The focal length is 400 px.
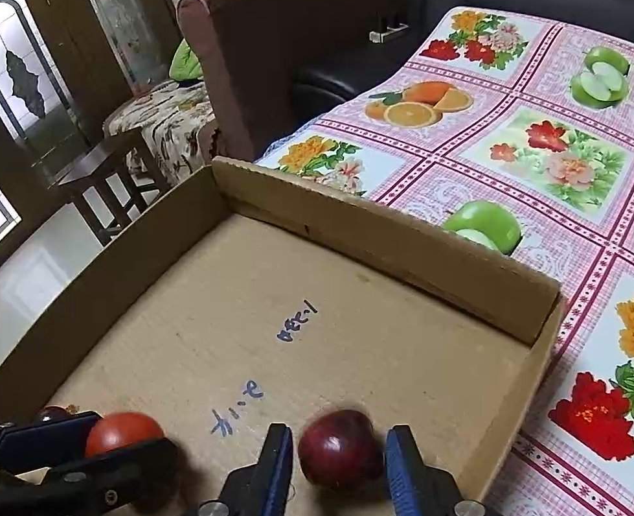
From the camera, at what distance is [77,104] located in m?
2.356

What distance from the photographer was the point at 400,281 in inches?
7.11

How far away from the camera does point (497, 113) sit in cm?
27.3

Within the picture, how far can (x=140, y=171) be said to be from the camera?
2064 millimetres

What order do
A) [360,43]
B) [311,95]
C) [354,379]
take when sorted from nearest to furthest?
1. [354,379]
2. [311,95]
3. [360,43]

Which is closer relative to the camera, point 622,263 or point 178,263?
point 622,263

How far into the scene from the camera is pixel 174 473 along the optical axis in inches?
5.35

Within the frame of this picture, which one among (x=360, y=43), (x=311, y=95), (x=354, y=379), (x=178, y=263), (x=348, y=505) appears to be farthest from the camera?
(x=360, y=43)

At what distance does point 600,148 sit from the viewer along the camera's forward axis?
0.223 meters

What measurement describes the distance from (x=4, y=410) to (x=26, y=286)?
2.311 meters

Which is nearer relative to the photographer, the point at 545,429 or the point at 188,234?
the point at 545,429

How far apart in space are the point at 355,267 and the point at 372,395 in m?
0.067

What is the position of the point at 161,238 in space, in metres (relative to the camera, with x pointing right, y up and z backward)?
(-0.090, 0.014, -0.221)

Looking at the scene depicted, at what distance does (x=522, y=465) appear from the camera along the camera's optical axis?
0.376 ft

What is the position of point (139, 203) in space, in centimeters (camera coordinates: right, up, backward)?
(-85.9, 29.1, -180.6)

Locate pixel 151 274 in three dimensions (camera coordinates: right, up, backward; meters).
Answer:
(-0.096, -0.007, -0.220)

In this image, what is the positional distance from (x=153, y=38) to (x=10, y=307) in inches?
85.10

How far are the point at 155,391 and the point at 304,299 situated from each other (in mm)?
83

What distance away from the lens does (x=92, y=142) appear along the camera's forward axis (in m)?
2.574

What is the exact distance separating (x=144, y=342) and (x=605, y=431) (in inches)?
8.51

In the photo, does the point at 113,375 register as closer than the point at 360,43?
Yes

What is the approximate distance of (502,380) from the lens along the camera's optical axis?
0.137m

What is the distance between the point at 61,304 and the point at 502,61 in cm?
37.8
